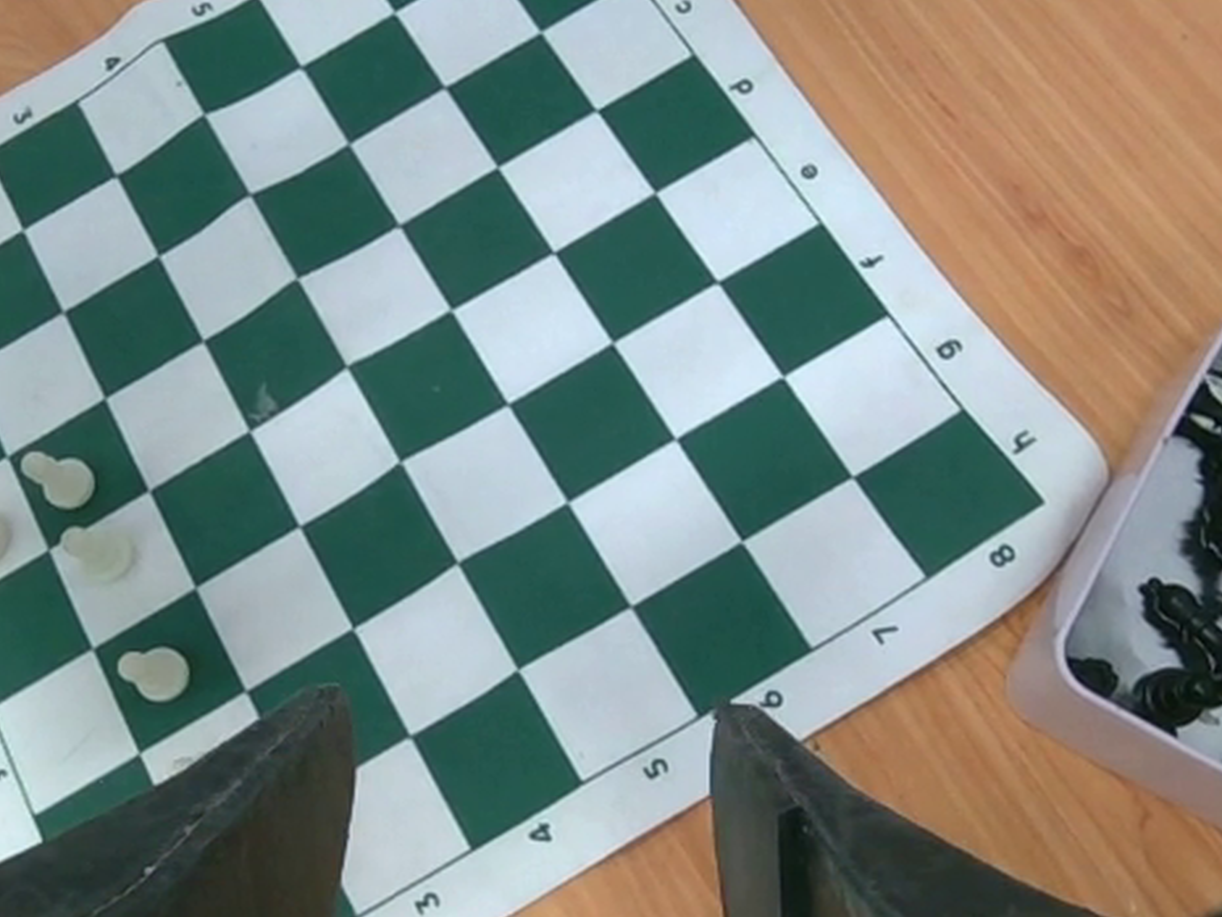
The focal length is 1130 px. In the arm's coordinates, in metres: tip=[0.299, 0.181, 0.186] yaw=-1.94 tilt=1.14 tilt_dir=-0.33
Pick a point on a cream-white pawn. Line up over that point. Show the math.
Cream-white pawn: pixel (61, 474)
Spot straight below the gripper: (614, 810)
Offset right in the picture ≈ -0.171 m
Offset up in the picture ≈ 0.106 m
Picture right, in the arm's axes = (cos(yaw), sin(yaw)) = (cos(-1.94), sin(-1.94)) = (-0.361, -0.933)
Picture up, in the arm's axes = (-sin(yaw), cos(yaw)) = (0.933, -0.361)
Move = offset right × picture right + offset up × picture up = -0.171 × (-0.361, -0.933) + 0.106 × (0.933, -0.361) = (0.161, 0.121) m
Goal = tip + move = (0.299, 0.181) + (0.161, 0.121) = (0.460, 0.302) m
Distance to move = √(0.161² + 0.121²) = 0.201 m
Already lined up (within 0.02 m)? 0.201 ≥ 0.02, so no
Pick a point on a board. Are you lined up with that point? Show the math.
Board: pixel (424, 261)
Spot straight below the gripper: (614, 810)
Offset right in the picture ≈ -0.058 m
Offset up in the picture ≈ 0.174 m
Picture right, in the arm's axes = (cos(yaw), sin(yaw)) = (cos(-1.94), sin(-1.94)) = (-0.361, -0.933)
Picture up, in the arm's axes = (-sin(yaw), cos(yaw)) = (0.933, -0.361)
Move = offset right × picture right + offset up × picture up = -0.058 × (-0.361, -0.933) + 0.174 × (0.933, -0.361) = (0.183, -0.009) m
Goal = tip + move = (0.299, 0.181) + (0.183, -0.009) = (0.482, 0.172) m
Distance to move = √(0.183² + (-0.009)²) = 0.183 m
Lined up (within 0.02 m)? 0.183 ≥ 0.02, so no
